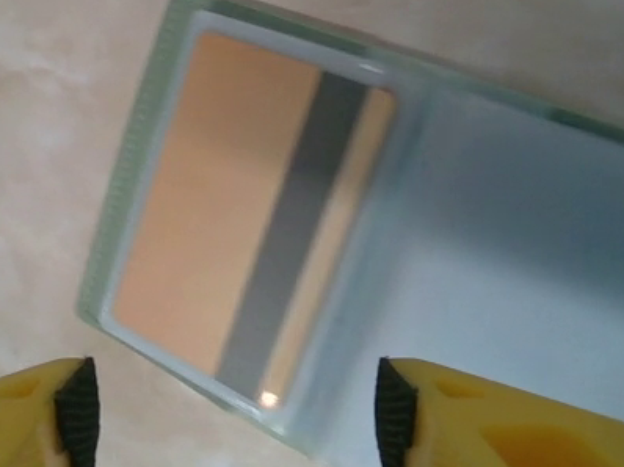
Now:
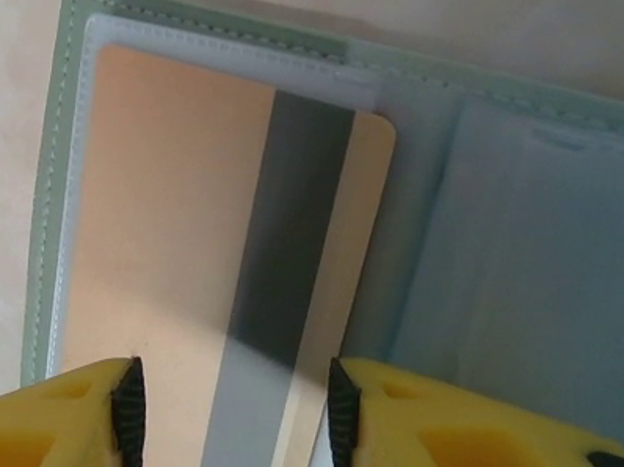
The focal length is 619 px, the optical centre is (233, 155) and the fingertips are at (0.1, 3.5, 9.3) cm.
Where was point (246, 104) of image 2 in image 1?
[298, 79]
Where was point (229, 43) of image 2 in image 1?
[292, 38]
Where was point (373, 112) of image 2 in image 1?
[382, 89]
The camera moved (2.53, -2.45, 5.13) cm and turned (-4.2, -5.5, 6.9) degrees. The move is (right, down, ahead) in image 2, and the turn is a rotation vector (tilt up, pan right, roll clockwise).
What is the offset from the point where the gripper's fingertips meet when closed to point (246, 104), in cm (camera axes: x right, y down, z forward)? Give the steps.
In image 1: (298, 79)
Lens distortion: small
With the camera's turn undone = (298, 79) rotated by (4.2, 5.5, -6.9) degrees = (347, 20)
Shift in x = 347 − 246 = 101 px
Pixels from centre = 347 − 233 = 114 px
Depth = (focal length × move right − pixels from centre × move ahead) / shift = (619 × 2.53 − 114 × 5.13) / 101 = (1566.07 − 584.82) / 101 = 981.25 / 101 = 9.7 cm
Right of the camera = (x − centre x) × depth / focal length = (246 − 233) × 9.7 / 619 = 0.2 cm
Down from the camera = (y − centre y) × depth / focal length = (104 − 155) × 9.7 / 619 = -0.8 cm
Offset = (right, down, depth) − fingertips = (0.2, -0.8, 9.7) − (0.1, 3.5, 9.3) = (0.1, -4.3, 0.4) cm
Would the fingertips close on that exact spot? no
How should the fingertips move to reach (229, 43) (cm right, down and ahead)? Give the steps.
In image 1: (292, 38)
Lens distortion: small
With the camera's turn undone = (292, 38) rotated by (4.2, 5.5, -6.9) degrees = (336, -22)
Shift in x = 336 − 229 = 107 px
Pixels from centre = 336 − 233 = 103 px
Depth = (focal length × move right − pixels from centre × move ahead) / shift = (619 × 2.53 − 103 × 5.13) / 107 = (1566.07 − 528.39) / 107 = 1037.68 / 107 = 9.7 cm
Right of the camera = (x − centre x) × depth / focal length = (229 − 233) × 9.7 / 619 = -0.1 cm
Down from the camera = (y − centre y) × depth / focal length = (43 − 155) × 9.7 / 619 = -1.8 cm
Offset = (right, down, depth) − fingertips = (-0.1, -1.8, 9.7) − (0.1, 3.5, 9.3) = (-0.2, -5.3, 0.4) cm
Would the fingertips close on that exact spot? no
